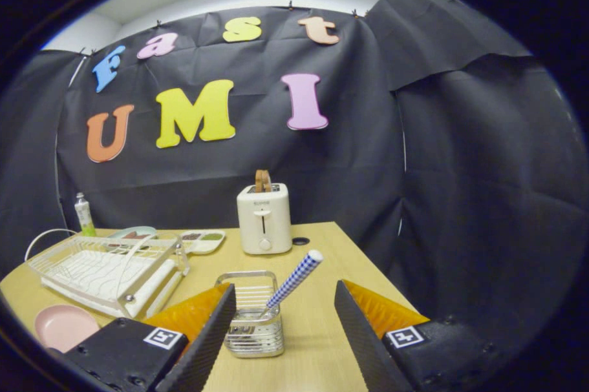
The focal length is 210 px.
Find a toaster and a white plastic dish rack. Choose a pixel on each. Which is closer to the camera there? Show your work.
Toaster: pixel (262, 205), depth ≈ 47.5 cm
White plastic dish rack: pixel (118, 274), depth ≈ 33.3 cm
Comparison: 33.3 < 47.5
Answer: white plastic dish rack
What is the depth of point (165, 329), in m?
0.07
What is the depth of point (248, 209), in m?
0.48
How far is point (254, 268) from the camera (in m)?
0.42
